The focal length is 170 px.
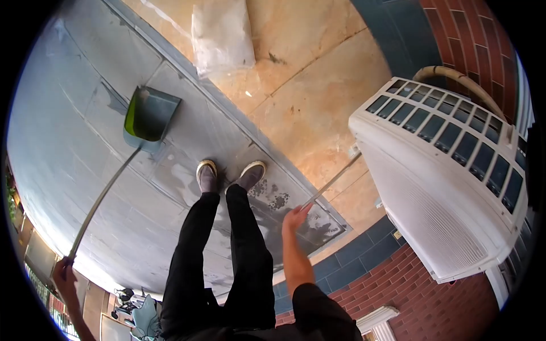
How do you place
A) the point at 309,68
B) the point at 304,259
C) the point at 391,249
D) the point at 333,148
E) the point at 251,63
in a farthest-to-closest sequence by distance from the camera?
the point at 391,249, the point at 333,148, the point at 309,68, the point at 251,63, the point at 304,259

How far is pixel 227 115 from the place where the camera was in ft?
2.40

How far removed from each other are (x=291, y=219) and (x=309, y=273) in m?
0.24

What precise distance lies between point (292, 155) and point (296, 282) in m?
0.60

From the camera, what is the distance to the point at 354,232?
1469mm

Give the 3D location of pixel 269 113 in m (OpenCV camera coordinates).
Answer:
(-0.021, -0.237, 0.747)

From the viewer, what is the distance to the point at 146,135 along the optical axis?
0.65 meters

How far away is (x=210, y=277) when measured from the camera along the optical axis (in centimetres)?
148.9

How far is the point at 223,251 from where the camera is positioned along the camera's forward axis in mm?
1260

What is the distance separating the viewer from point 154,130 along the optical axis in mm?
653

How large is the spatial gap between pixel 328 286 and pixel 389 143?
1629mm

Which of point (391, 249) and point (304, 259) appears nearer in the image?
point (304, 259)

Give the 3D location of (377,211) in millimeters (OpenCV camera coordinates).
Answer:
(943, 405, 1358)

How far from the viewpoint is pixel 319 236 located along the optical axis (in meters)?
1.38

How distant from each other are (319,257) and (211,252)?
104.6 cm

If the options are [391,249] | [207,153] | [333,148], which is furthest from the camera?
[391,249]

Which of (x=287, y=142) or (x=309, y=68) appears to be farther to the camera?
(x=287, y=142)

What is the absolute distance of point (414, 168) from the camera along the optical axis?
32.8cm

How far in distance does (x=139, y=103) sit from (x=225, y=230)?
952 mm

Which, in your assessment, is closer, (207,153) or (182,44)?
(182,44)

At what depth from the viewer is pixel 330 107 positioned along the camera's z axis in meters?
0.79

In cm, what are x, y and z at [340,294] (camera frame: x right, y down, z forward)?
(60.7, 116.2, 118.8)

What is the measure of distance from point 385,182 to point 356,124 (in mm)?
262
